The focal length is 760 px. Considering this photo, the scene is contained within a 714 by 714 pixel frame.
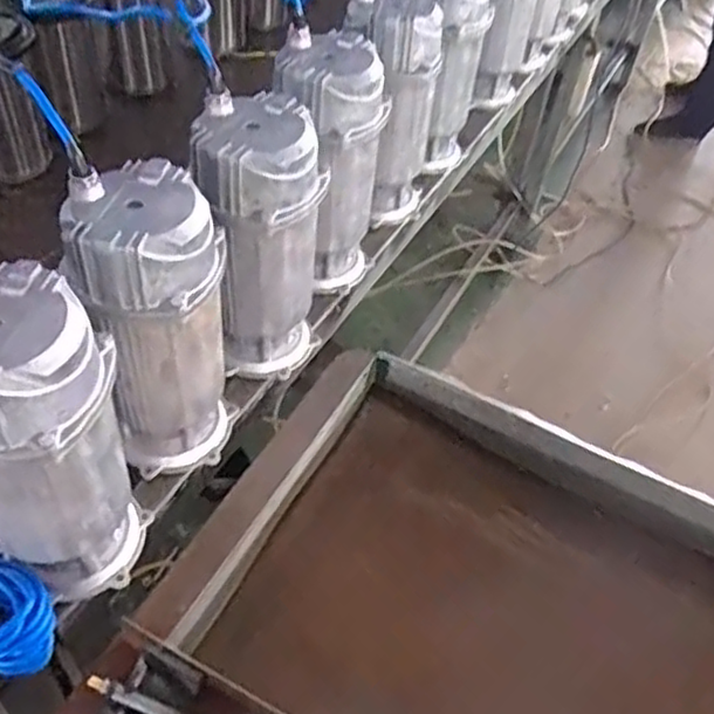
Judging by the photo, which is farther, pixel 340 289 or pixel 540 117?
pixel 540 117

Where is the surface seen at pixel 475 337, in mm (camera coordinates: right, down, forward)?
(338, -55, 2149)

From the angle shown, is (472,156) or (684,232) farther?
(684,232)

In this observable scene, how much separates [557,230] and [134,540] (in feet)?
6.85

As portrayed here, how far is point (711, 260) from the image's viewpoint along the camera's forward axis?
2.53 meters

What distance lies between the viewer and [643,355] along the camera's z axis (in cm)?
219.8

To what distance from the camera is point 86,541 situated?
0.64m

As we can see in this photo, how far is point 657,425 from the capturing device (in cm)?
198.7

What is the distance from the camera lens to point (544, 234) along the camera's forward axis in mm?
2484

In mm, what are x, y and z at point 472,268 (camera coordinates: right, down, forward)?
(316, -242, 2070)

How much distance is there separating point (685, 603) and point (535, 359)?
4.334 ft

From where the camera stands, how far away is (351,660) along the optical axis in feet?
2.67

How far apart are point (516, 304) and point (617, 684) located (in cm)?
152.2

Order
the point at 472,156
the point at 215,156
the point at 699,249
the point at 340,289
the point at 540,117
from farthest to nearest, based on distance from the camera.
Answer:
the point at 699,249, the point at 540,117, the point at 472,156, the point at 340,289, the point at 215,156

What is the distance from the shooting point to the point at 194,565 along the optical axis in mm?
725

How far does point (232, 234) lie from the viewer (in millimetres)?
730

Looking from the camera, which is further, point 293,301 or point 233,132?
point 293,301

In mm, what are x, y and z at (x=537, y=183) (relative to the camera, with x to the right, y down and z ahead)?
(542, -521, 2266)

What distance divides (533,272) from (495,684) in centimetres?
170.3

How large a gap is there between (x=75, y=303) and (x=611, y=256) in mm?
2251

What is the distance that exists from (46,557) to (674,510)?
0.65 m

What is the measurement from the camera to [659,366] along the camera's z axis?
2.16m

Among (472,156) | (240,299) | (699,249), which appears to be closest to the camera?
(240,299)
